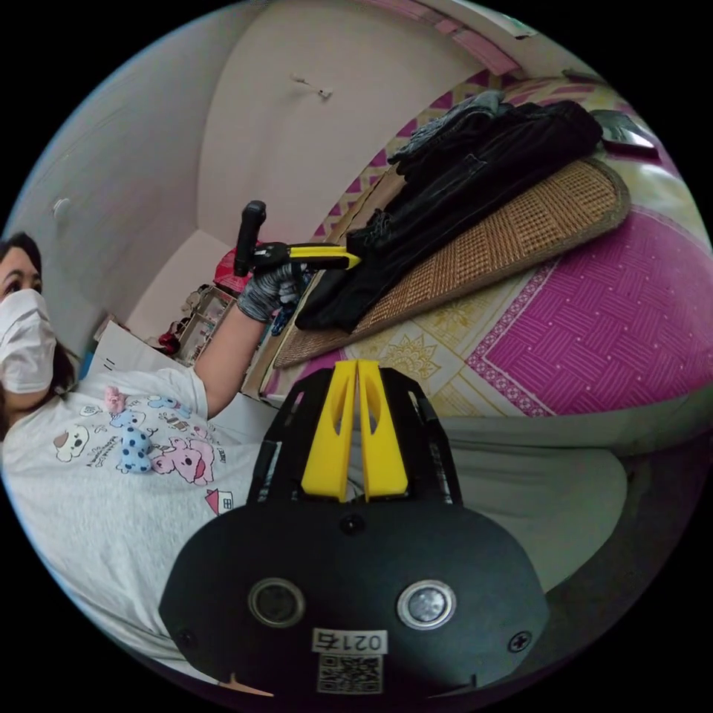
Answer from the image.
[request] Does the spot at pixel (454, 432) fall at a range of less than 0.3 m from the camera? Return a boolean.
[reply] true
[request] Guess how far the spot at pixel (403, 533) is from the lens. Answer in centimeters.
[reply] Maybe 4.2 cm.
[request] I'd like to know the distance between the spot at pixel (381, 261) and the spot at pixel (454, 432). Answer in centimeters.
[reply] Estimated: 38.1 cm.
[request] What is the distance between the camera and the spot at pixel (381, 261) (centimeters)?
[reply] Maybe 43.0 cm.
